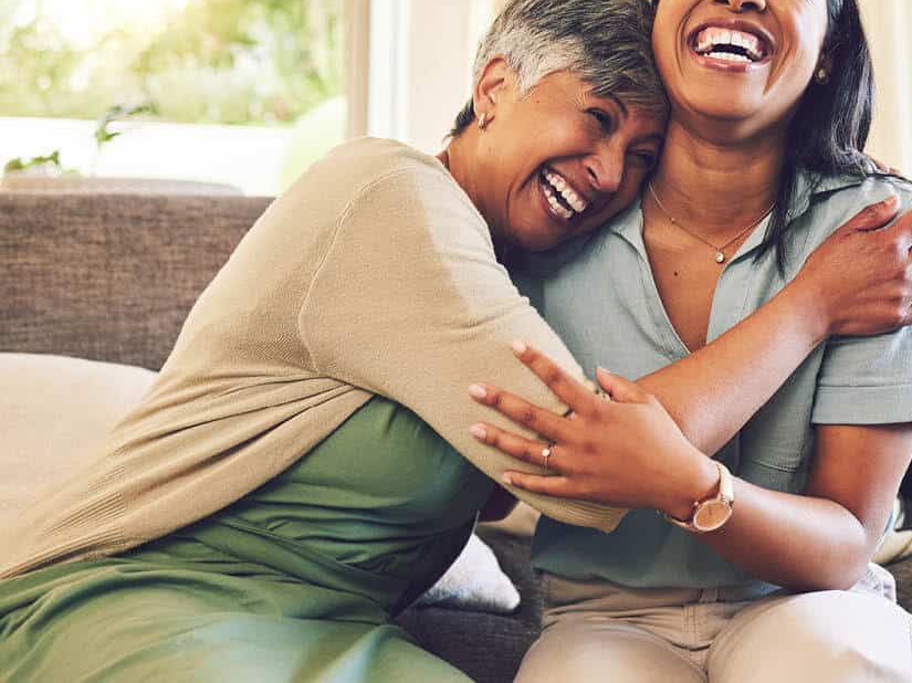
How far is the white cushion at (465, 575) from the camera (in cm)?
162.5
